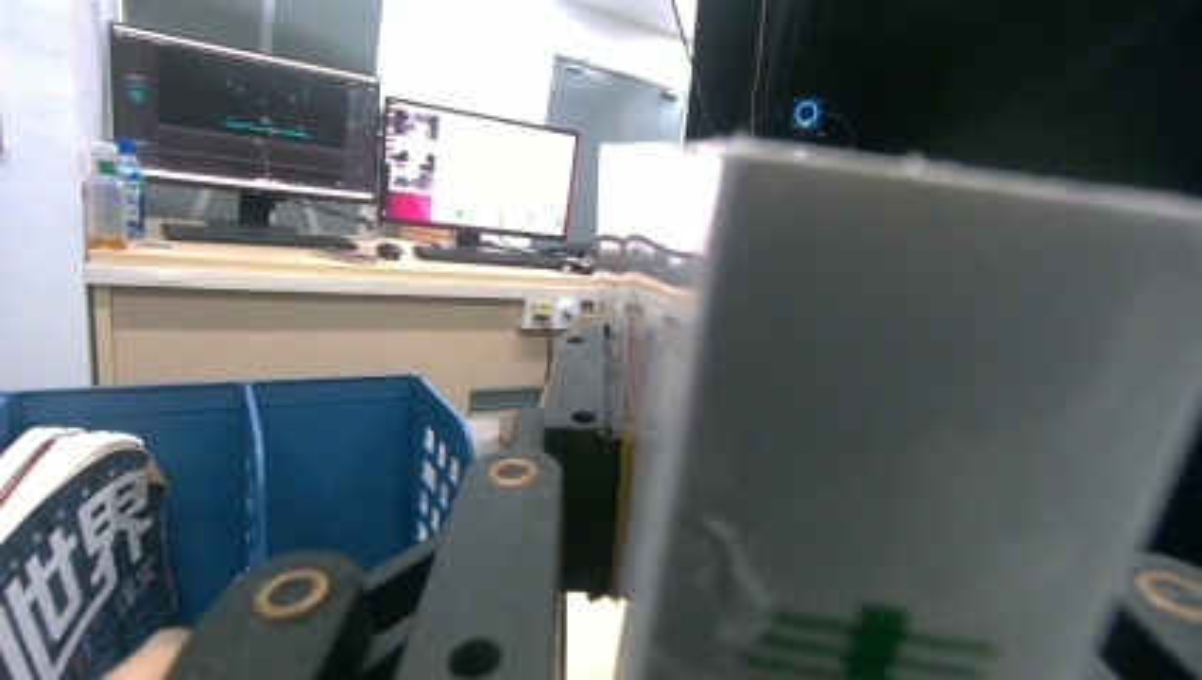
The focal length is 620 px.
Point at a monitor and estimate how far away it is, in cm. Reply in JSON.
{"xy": [245, 120], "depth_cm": 159.5}
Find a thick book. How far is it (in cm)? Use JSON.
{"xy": [86, 570], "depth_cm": 22.1}
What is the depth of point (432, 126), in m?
1.814
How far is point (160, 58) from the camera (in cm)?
148.9
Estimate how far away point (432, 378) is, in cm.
162.5
